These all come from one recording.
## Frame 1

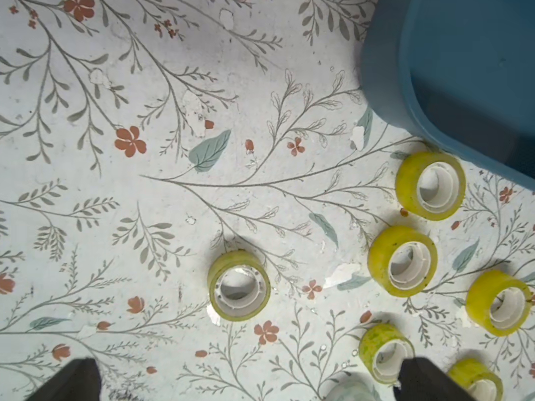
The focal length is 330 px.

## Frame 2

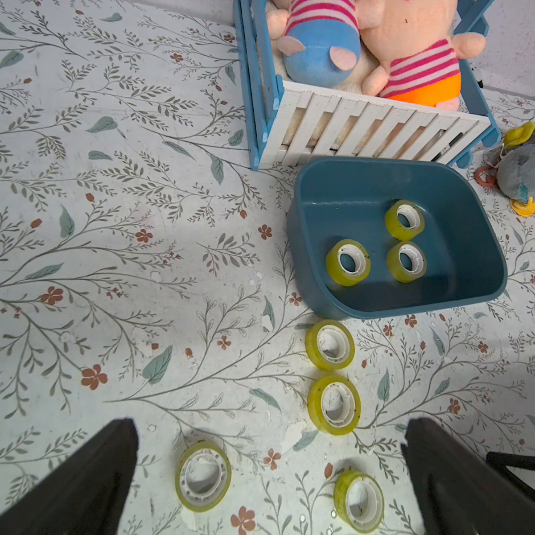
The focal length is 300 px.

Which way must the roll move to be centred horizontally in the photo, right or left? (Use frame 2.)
left
